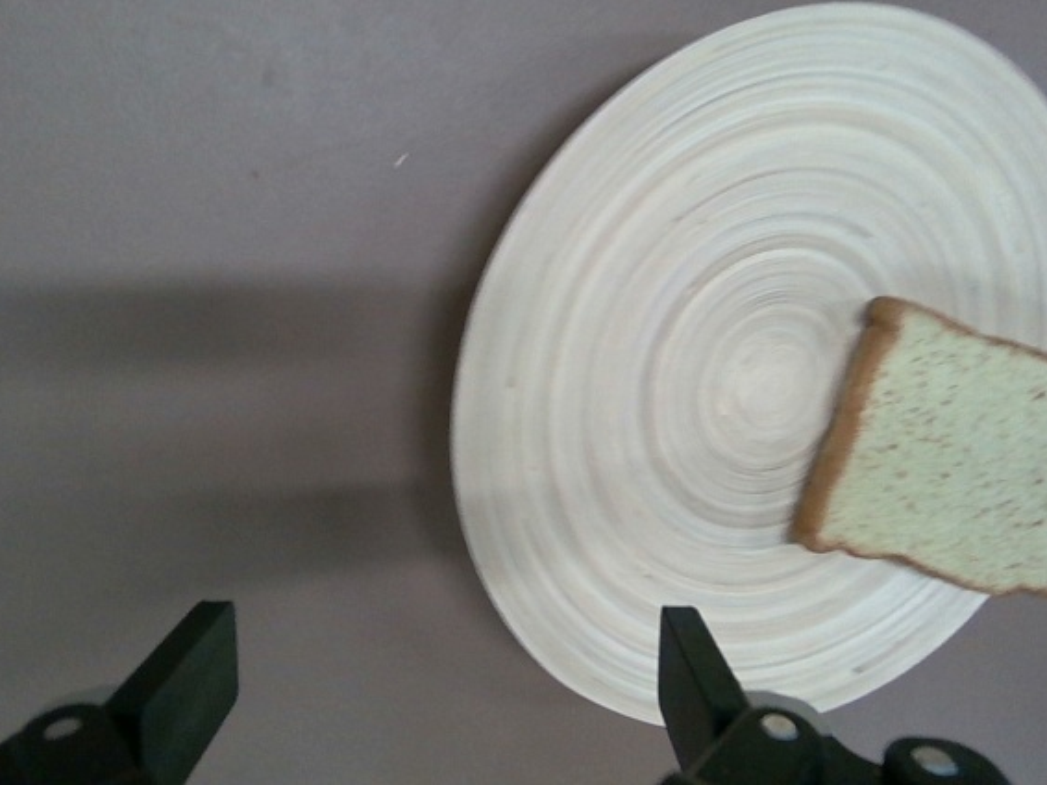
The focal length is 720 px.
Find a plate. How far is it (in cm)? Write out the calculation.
Pixel: (639, 378)
Edge pixels: (620, 713), (906, 12)
Size in the image = √((906 - 620)² + (713 - 12)²) = 757 px
True size ≈ 29.1 cm
Depth = focal length · true size / size in the image = 720 · 29.1 / 757 = 27.7 cm
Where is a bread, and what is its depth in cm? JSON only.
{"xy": [962, 452], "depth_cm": 30.7}
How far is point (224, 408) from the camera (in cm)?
25.0
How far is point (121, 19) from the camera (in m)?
0.215
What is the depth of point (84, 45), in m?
0.214
